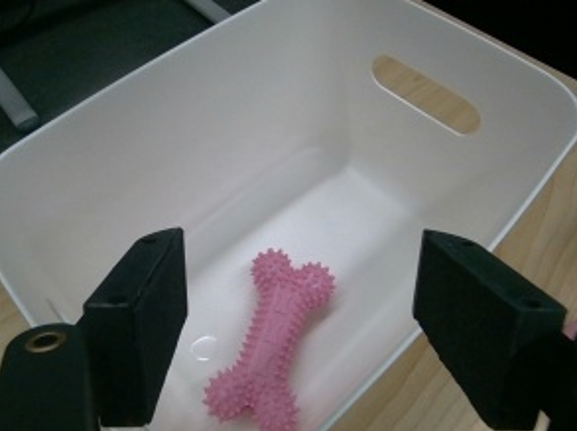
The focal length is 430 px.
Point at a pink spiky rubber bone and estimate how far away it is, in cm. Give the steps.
Pixel: (249, 386)
Edge pixels: (250, 408), (304, 266)
Size in the image = sqrt((304 - 250)**2 + (408 - 266)**2) = 152 px
Physical size ~ 9.6 cm
Depth = focal length * physical size / size in the image = 430 * 9.6 / 152 = 27.2 cm
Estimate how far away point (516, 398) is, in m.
0.072
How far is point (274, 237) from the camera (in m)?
0.337
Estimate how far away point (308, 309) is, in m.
0.280
